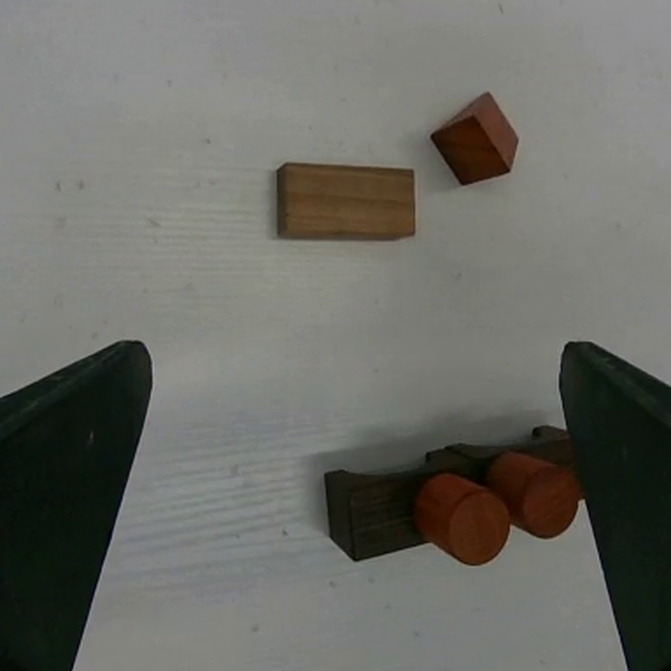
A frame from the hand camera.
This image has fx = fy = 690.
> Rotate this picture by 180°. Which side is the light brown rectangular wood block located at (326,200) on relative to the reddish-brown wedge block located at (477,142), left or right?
Right
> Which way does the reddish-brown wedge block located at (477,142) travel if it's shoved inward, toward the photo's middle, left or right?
Left
